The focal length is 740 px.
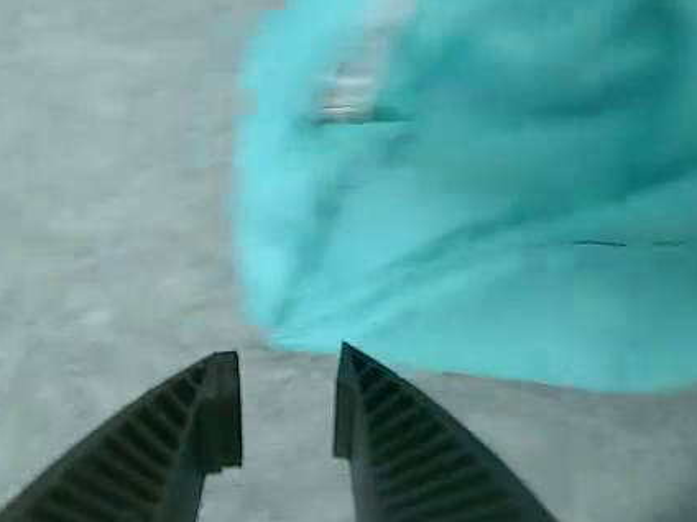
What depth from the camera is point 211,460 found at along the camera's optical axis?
11.8cm

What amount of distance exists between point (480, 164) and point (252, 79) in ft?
0.205

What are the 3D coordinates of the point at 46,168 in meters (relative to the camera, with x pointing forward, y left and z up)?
(0.198, 0.083, 0.026)

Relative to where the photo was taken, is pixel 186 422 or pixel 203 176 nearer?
pixel 186 422

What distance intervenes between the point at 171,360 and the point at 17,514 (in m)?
0.128

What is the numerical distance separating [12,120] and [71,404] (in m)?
0.086

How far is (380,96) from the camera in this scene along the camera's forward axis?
18.4 cm

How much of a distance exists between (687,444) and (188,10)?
183 mm

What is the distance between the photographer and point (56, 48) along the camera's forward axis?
0.620ft

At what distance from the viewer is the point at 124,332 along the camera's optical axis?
21.3 centimetres

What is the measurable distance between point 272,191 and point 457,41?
59 mm

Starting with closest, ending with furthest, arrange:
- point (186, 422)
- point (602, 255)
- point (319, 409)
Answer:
point (186, 422)
point (602, 255)
point (319, 409)

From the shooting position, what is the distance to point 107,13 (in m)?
0.187

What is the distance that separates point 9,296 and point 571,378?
0.527ft

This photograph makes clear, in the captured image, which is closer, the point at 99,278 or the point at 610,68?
the point at 610,68

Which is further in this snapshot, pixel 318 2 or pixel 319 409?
pixel 319 409

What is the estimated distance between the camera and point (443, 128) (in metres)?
0.187

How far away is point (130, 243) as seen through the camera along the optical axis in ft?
0.673

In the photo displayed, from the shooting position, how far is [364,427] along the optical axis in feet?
0.366

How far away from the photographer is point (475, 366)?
21.0 cm

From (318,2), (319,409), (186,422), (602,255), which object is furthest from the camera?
(319,409)

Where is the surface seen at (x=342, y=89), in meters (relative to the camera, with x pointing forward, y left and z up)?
(0.184, 0.001, 0.043)

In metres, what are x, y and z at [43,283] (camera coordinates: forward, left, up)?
(0.208, 0.088, -0.006)
